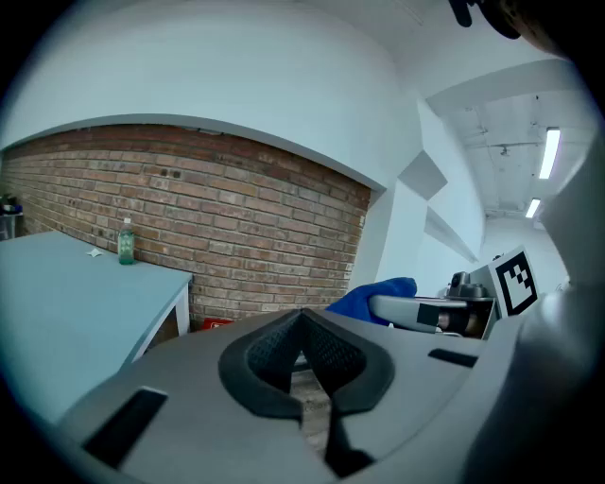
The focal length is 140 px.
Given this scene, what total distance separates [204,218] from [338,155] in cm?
70.4

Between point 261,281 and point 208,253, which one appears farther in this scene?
point 261,281

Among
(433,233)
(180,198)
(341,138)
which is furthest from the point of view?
(433,233)

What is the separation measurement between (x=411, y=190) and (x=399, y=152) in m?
0.27

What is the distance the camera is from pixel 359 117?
2.042 feet

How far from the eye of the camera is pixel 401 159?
71.6cm

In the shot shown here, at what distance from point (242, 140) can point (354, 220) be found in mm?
783

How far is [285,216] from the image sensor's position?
72.5 cm

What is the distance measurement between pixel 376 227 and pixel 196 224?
0.98m

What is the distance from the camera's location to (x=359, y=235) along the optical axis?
92.2 cm

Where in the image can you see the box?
[216, 324]

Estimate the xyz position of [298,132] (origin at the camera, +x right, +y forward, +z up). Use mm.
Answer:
(-22, 537, 475)

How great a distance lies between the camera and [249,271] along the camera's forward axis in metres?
0.69

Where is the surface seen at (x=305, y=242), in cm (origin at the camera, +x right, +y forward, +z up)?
(1.4, 78.6, -0.6)

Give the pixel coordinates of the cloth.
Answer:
[354, 303]

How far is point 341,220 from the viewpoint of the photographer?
852 mm

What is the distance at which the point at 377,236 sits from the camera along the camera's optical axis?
804 millimetres

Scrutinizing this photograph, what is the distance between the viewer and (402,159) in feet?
2.32

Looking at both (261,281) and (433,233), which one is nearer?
(261,281)
